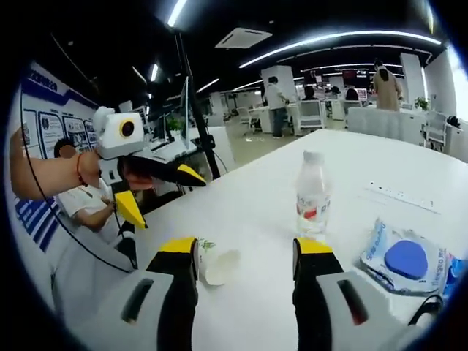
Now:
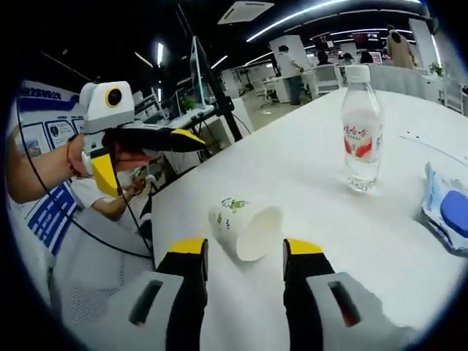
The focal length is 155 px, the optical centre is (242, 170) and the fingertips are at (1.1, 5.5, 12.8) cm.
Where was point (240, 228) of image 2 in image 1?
[209, 263]
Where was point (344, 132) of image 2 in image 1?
[297, 199]
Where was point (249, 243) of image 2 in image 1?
[215, 274]
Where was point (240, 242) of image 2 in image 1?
[208, 272]
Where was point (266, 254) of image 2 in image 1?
[227, 281]
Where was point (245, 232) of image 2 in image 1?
[212, 266]
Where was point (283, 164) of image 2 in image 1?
[249, 211]
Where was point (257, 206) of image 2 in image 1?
[221, 248]
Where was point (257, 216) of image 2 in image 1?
[221, 257]
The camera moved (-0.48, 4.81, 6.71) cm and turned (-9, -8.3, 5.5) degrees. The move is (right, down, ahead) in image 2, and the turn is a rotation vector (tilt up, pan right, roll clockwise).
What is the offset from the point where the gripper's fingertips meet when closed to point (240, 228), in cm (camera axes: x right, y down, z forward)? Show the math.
In image 1: (209, 263)
Lens distortion: too large to triangulate
Estimated depth ≈ 14.5 cm
Right of the camera ≈ -0.2 cm
Down from the camera ≈ 5.7 cm
From the fingertips = (right, down, depth) - fingertips = (-0.2, 5.7, 14.5) - (1.1, 5.5, 12.8) = (-1.3, 0.2, 1.7) cm
Would closing now pinch that exact spot? no
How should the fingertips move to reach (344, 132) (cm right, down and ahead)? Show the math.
In image 1: (297, 199)
Lens distortion: too large to triangulate
Estimated depth ≈ 16.4 cm
Right of the camera ≈ 13.3 cm
Down from the camera ≈ -4.9 cm
From the fingertips = (right, down, depth) - fingertips = (13.3, -4.9, 16.4) - (1.1, 5.5, 12.8) = (12.2, -10.4, 3.6) cm
Would closing now pinch that exact spot? no
